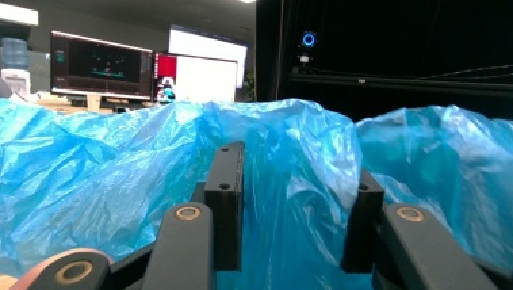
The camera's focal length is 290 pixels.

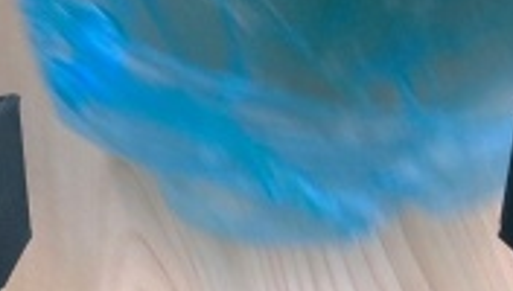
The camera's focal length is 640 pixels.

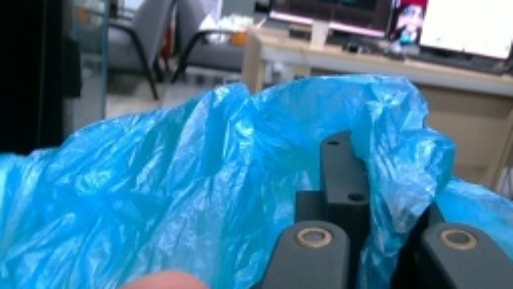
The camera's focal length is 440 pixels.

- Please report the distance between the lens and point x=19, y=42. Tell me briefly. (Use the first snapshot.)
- The depth of point x=19, y=42 is 3.96m.
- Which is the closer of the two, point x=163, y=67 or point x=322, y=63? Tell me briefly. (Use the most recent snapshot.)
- Of point x=163, y=67 and point x=322, y=63, nearest the camera position is point x=322, y=63.
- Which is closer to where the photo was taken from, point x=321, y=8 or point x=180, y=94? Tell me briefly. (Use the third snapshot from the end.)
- Between point x=321, y=8 and point x=180, y=94, the one closer to the camera is point x=321, y=8.
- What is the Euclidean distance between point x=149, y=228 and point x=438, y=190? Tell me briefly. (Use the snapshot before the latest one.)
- The 3D distance between point x=149, y=228 and point x=438, y=190 comes to 0.12m.
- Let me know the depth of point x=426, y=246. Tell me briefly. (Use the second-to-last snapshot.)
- From the lens, point x=426, y=246 is about 0.27m away.
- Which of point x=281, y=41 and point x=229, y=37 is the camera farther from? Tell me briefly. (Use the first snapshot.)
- Comparing point x=281, y=41 with point x=229, y=37, the object at greater depth is point x=229, y=37.
